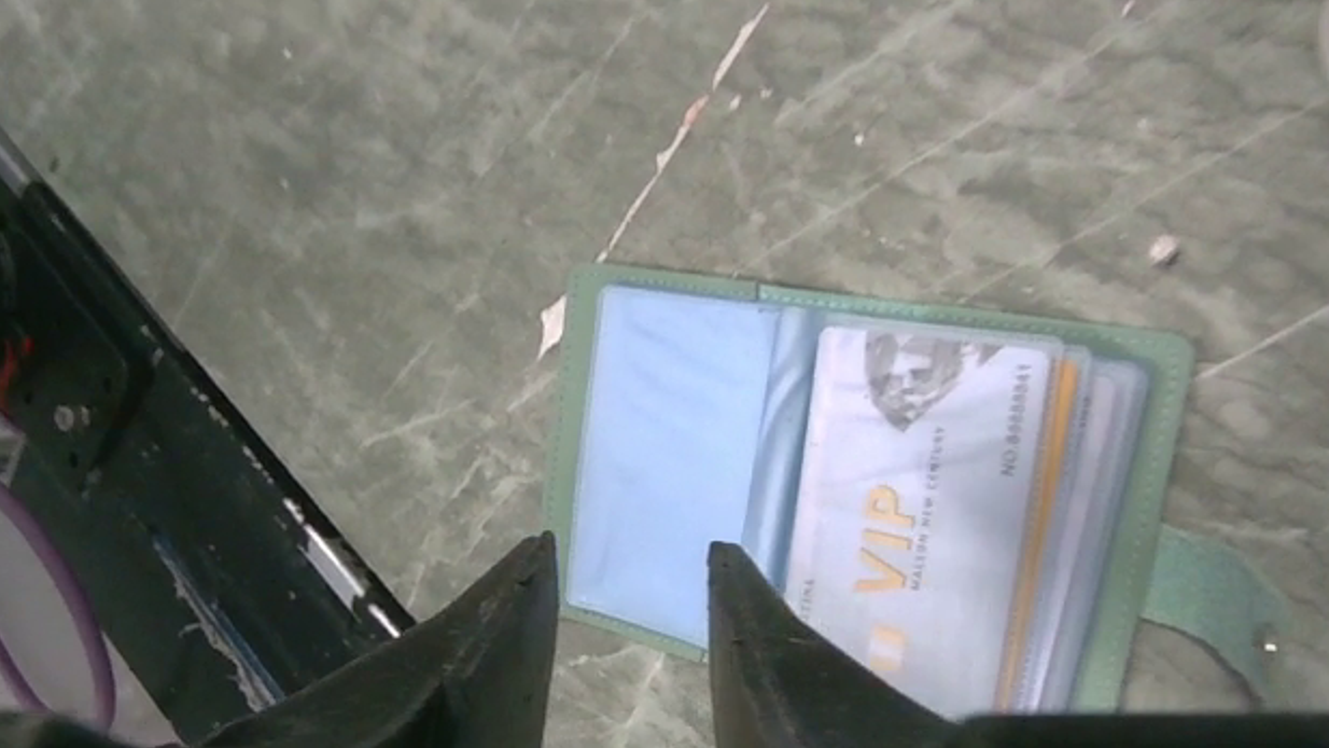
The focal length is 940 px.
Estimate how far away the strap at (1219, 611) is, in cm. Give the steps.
Actual size ≈ 2.0 cm
Endpoints: (1198, 641), (1252, 566)
Size in the image = sqrt((1252 - 1198)^2 + (641 - 566)^2) = 92 px
Depth = focal length * actual size / size in the image = 940 * 2.0 / 92 = 20.4 cm
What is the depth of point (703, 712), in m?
0.265
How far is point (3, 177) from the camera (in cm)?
40.9
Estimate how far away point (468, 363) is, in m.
0.297
